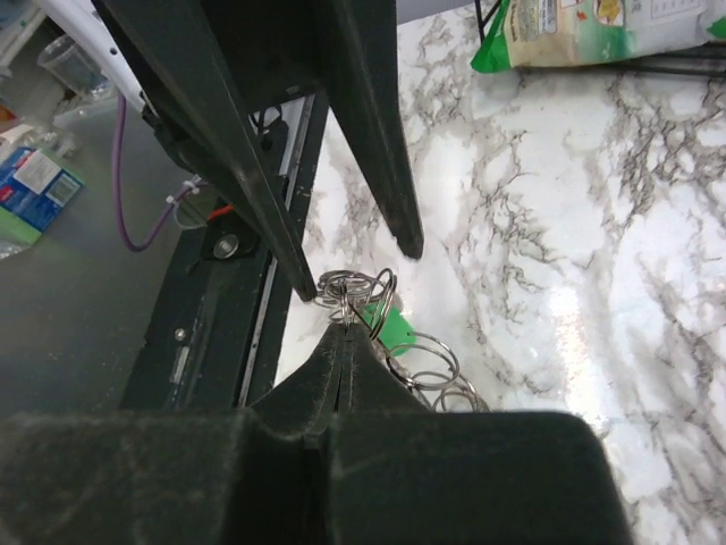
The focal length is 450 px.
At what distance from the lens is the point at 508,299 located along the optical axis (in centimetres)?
34.0

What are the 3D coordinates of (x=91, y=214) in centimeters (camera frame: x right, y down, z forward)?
(-38.0, -8.4, 61.0)

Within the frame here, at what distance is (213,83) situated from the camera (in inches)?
4.08

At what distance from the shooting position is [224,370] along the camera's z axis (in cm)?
39.8

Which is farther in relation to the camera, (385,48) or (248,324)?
(248,324)

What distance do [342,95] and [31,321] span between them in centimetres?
57.4

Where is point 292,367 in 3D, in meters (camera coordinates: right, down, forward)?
(-0.062, 0.077, 0.374)

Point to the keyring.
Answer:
[361,293]

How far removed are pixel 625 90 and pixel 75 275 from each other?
2.099 feet

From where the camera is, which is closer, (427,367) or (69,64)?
(427,367)

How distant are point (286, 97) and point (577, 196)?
11.39 inches

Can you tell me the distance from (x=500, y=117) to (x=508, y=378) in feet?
0.872

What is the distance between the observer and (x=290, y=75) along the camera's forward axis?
0.501 ft

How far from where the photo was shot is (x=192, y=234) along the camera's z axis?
19.97 inches

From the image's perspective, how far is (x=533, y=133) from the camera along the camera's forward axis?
1.366ft

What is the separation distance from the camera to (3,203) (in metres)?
0.579

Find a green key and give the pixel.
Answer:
(396, 329)

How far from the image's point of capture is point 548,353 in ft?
1.017

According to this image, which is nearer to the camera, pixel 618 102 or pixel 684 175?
pixel 684 175
